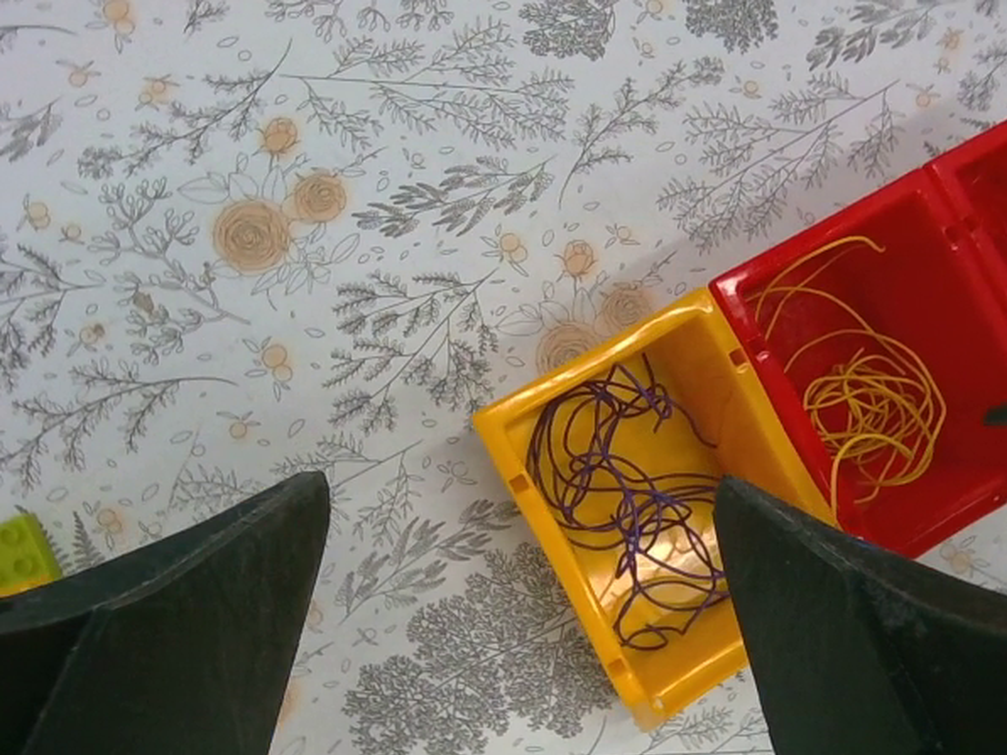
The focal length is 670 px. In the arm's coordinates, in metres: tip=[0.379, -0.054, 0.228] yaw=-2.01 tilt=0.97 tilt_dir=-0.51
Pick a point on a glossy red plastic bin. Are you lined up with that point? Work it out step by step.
Glossy red plastic bin: pixel (925, 291)
Spot straight below the gripper: (485, 481)
Error right in the image ~ 0.216 m
Error up in the image ~ 0.096 m
Image right, in the arm's axes = (cos(yaw), sin(yaw)) = (cos(-2.01), sin(-2.01)) = (-0.425, -0.905)
Image up, in the arm's axes = (-sin(yaw), cos(yaw)) = (0.905, -0.425)
Move = error right * image right + error up * image up = 0.216 * (-0.425, -0.905) + 0.096 * (0.905, -0.425) = (-0.005, -0.236) m
New position = tip + move = (0.379, -0.054) + (-0.005, -0.236) = (0.374, -0.290) m
Length of the move = sqrt((-0.005)**2 + (-0.236)**2) = 0.236 m
Lined up (within 0.02 m)? 0.236 >= 0.02, so no
